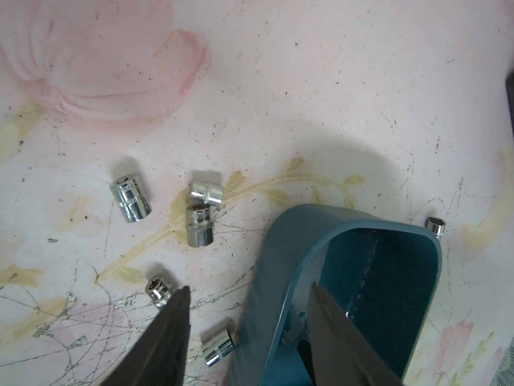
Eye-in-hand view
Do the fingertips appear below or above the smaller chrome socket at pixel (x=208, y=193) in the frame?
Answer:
Below.
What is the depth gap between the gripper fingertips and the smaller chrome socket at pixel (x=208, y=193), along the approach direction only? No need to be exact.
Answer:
8 cm.
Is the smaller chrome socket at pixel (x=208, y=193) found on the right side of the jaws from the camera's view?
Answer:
No.
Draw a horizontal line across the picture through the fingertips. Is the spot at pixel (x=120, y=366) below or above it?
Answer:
Below.
